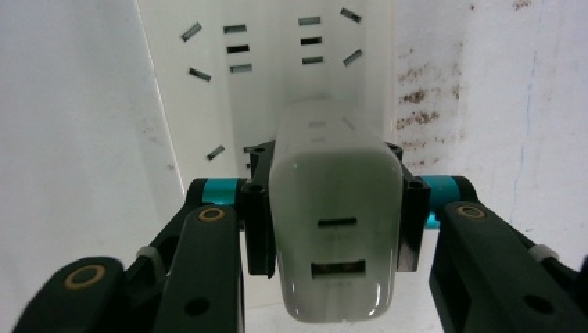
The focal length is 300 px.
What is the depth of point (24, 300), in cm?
15.7
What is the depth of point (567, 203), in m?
0.172
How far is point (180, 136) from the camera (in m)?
0.110
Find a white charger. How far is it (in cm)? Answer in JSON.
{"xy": [336, 174], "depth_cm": 6.8}
